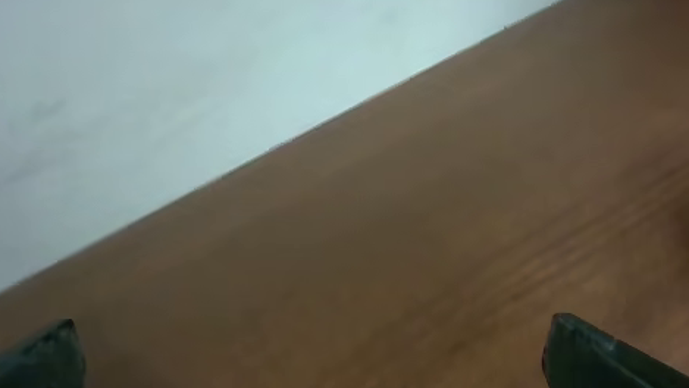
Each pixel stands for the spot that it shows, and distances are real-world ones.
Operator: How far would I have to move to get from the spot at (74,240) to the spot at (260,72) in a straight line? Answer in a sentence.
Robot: A string stretched from the spot at (74,240) to the spot at (260,72) would measure 31.5 cm.
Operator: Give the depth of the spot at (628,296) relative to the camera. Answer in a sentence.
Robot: The spot at (628,296) appears at a camera distance of 29.7 cm.
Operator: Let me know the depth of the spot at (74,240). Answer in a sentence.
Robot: The image puts the spot at (74,240) at a depth of 57.7 cm.
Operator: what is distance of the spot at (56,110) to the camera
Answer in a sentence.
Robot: The spot at (56,110) sits 51.7 cm from the camera.
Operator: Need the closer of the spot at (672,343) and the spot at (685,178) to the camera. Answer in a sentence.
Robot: For the spot at (672,343) versus the spot at (685,178), closer to the camera is the spot at (672,343).
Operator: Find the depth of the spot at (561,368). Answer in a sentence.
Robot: Seen from the camera, the spot at (561,368) lies at a depth of 9.3 cm.
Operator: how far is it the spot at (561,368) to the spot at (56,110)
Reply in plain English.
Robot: Straight-line distance, the spot at (561,368) to the spot at (56,110): 57.5 cm.
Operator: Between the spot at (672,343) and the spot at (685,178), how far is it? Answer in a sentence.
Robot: A string stretched from the spot at (685,178) to the spot at (672,343) would measure 15.4 cm.
